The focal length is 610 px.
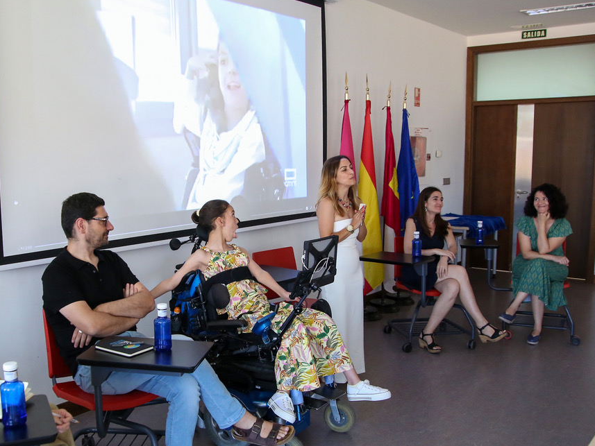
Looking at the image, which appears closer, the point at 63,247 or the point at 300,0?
the point at 63,247

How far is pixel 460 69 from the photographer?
26.6 ft

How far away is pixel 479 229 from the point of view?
18.1 feet

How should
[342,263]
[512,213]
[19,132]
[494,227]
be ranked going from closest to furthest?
[19,132] < [342,263] < [494,227] < [512,213]

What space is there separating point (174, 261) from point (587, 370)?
2944 millimetres

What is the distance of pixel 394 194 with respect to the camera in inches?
241

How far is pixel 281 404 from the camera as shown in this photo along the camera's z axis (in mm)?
2951

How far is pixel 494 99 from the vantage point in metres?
8.16

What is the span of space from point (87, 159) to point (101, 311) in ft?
3.37

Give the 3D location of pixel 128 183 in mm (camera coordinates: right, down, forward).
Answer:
(-1032, -242, 3640)

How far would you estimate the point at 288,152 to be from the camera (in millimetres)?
5057

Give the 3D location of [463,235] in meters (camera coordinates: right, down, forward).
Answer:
(1.67, 0.13, 6.37)

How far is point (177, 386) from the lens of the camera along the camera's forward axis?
2590 millimetres

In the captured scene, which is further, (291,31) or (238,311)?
(291,31)

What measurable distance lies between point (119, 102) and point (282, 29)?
1824mm

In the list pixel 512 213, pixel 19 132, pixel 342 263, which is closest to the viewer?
pixel 19 132

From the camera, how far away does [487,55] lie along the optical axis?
8198 mm

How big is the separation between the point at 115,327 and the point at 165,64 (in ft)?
6.11

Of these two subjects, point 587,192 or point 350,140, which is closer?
point 350,140

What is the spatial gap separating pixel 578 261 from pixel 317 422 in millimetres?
5599

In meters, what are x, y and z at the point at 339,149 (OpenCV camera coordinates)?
(0.38, -0.68, 5.75)

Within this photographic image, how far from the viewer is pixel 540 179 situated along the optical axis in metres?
8.03

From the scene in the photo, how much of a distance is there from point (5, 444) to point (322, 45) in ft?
14.6
